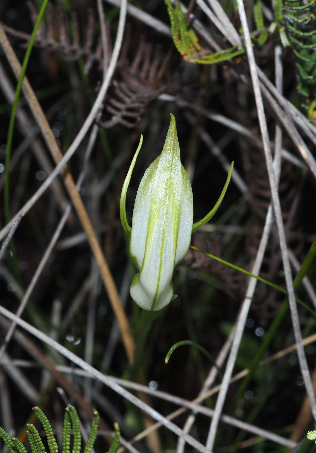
The distance between the camera and the curved green tendril near (125,191) comes out to 88 millimeters.
The pointed flower hood tip appears at a camera distance of 89 millimeters.
End to end, the pointed flower hood tip spans about 30 millimeters.
At its longest, the curved green tendril near (125,191) measures roughly 16 millimeters.
